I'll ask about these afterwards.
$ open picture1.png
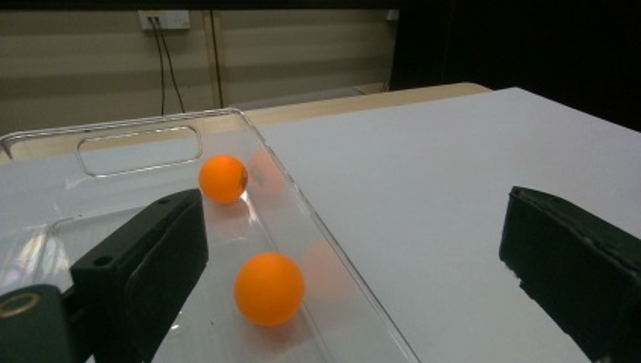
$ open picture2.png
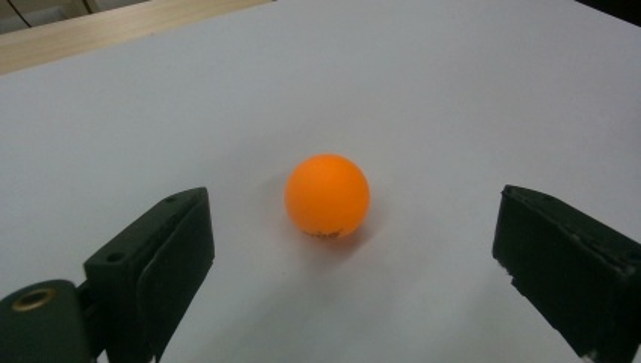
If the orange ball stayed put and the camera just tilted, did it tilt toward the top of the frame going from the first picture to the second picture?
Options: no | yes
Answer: no
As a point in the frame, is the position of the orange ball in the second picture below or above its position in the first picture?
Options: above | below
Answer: above
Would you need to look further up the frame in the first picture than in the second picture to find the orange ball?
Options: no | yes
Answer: no
